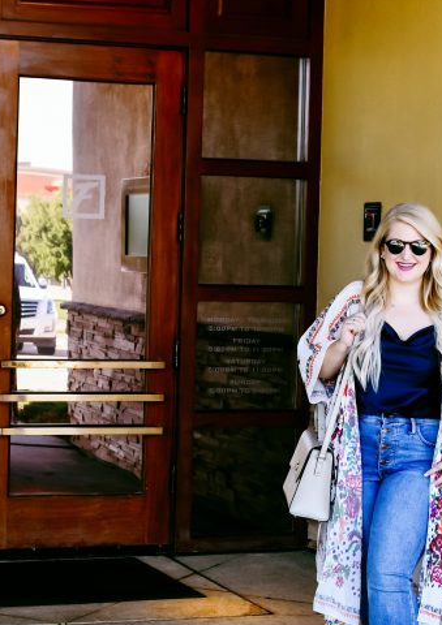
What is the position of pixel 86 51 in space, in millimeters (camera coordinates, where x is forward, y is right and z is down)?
(6959, -629, -1224)

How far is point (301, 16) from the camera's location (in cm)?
729

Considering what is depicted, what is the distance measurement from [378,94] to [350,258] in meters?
0.80

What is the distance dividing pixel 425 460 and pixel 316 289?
282cm

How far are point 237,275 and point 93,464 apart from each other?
115cm

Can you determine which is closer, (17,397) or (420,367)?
(420,367)

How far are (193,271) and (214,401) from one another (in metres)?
0.64

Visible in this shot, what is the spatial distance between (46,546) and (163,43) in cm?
245

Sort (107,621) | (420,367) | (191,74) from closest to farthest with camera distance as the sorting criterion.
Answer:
(420,367)
(107,621)
(191,74)

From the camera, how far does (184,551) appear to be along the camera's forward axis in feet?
23.6

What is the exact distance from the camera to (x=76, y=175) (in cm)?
694

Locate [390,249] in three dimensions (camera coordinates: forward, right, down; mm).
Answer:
(4636, 527, -197)

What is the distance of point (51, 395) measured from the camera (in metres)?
6.98

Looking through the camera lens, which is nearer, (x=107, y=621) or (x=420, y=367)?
(x=420, y=367)

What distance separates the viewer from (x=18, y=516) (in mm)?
6965

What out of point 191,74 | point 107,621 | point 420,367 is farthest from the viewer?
point 191,74

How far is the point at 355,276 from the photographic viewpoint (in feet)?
23.4

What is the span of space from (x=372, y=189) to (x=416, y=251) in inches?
95.3

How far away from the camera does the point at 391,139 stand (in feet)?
22.4

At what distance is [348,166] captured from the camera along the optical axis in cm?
718

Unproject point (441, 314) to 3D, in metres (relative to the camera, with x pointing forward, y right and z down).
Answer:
(4.66, 0.69, 0.01)

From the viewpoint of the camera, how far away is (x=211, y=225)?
720 centimetres

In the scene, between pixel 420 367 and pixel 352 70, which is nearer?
pixel 420 367
